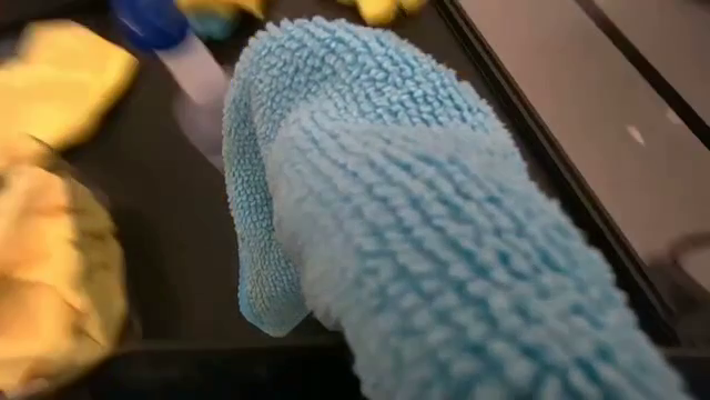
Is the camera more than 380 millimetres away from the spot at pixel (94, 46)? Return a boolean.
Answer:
True
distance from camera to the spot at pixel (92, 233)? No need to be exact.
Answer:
388 millimetres
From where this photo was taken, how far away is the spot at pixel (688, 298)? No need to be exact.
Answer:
378 millimetres
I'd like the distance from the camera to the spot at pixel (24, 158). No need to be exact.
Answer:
387 millimetres
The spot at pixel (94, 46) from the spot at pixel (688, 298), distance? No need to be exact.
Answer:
835 millimetres
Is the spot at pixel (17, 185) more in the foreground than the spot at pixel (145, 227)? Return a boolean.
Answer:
True
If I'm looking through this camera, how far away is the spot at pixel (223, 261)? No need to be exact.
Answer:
433 millimetres
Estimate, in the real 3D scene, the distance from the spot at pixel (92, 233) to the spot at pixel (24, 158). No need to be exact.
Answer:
109 millimetres
